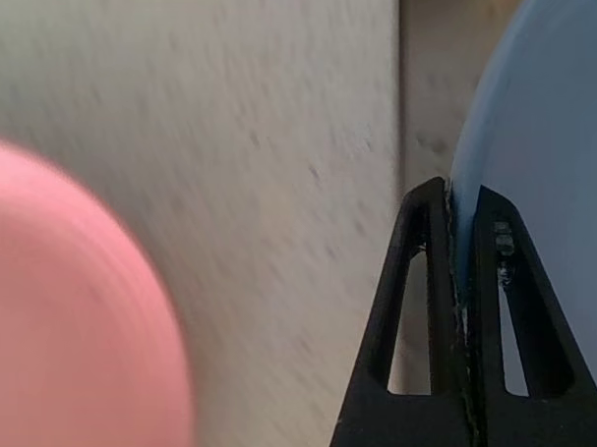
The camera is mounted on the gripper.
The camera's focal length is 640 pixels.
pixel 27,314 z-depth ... 25.5 cm
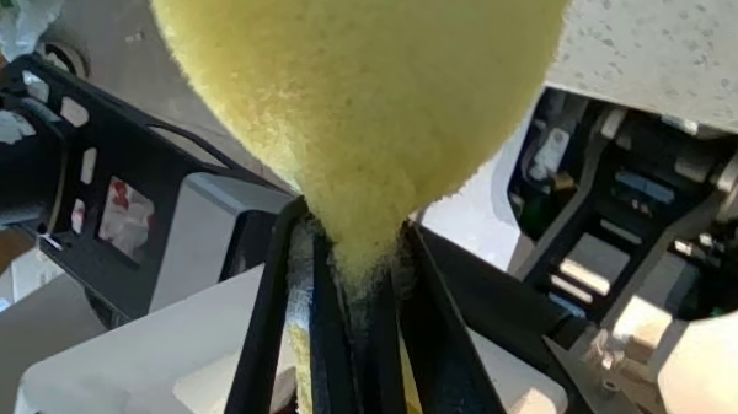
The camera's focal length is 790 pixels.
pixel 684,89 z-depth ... 31.1 cm
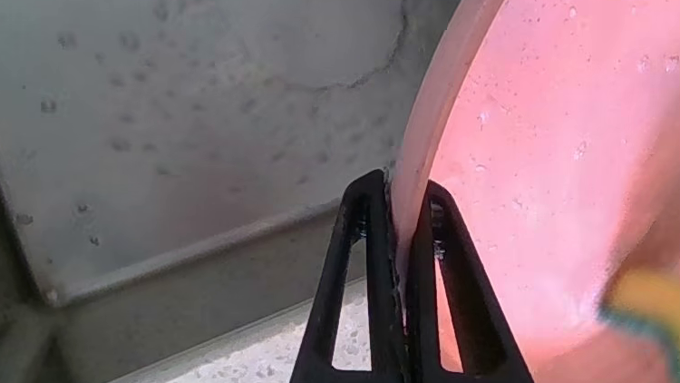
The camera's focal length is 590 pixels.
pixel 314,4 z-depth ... 53.0 cm
